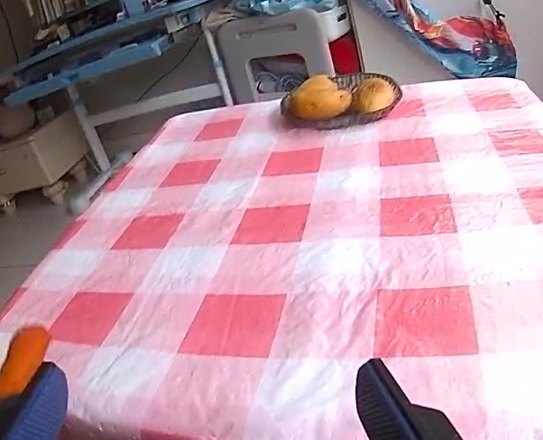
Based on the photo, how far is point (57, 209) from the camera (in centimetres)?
160.9

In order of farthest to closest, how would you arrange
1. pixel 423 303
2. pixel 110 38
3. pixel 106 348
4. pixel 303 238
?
pixel 110 38, pixel 303 238, pixel 106 348, pixel 423 303

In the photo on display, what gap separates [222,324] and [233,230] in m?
0.107

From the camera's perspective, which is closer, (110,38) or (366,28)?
(110,38)

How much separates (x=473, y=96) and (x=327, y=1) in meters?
0.836

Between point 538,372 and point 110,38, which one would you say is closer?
point 538,372

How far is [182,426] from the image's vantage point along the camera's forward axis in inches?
8.02

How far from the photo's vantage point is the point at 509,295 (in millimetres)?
230

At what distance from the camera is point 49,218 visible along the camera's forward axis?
1555mm

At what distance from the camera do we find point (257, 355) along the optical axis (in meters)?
0.240

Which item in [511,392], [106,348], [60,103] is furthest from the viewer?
[60,103]

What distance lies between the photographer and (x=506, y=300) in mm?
228

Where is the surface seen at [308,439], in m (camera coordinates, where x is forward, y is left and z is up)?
(0.185, -0.019, -0.098)

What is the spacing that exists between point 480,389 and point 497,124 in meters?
0.322

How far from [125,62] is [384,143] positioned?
35.48 inches

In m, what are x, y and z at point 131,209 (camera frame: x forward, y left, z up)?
(0.431, 0.139, 0.011)

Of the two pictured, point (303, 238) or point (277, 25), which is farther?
point (277, 25)

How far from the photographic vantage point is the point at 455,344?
0.698ft

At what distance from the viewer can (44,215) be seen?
62.26 inches

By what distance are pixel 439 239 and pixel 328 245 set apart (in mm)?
78

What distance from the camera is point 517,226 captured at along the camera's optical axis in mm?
279

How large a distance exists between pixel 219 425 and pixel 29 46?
6.513 feet

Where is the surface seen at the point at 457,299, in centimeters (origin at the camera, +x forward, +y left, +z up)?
(23.9, -10.7, -4.3)
